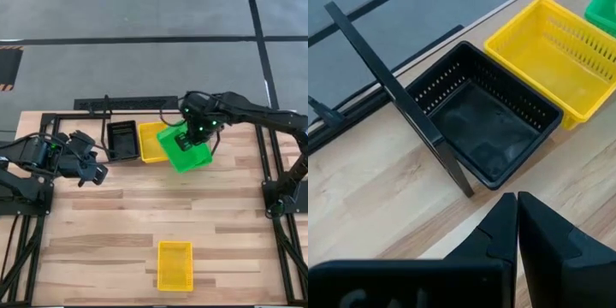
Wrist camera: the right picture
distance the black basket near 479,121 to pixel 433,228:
0.16 m
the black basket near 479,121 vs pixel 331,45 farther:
pixel 331,45
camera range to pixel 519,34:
0.38 m
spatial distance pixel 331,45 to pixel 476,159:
1.70 m
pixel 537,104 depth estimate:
0.31 m
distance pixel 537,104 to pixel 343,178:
0.30 m
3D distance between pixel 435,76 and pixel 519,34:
0.14 m
